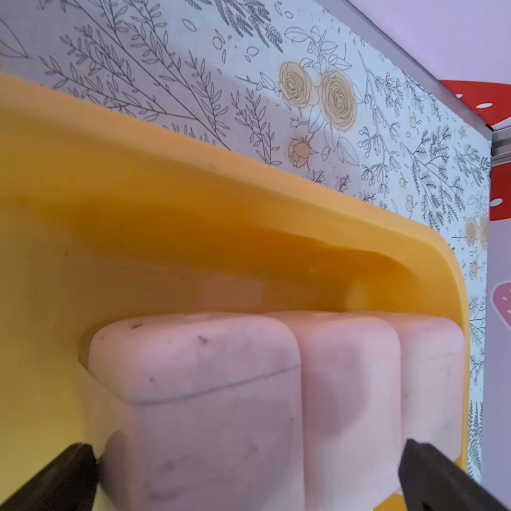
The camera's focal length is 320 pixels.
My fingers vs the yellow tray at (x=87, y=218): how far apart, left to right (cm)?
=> 6.0 centimetres to the left.
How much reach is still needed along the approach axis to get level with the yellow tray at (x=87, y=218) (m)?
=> 0.054 metres.
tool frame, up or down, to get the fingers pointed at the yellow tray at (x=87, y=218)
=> Up.
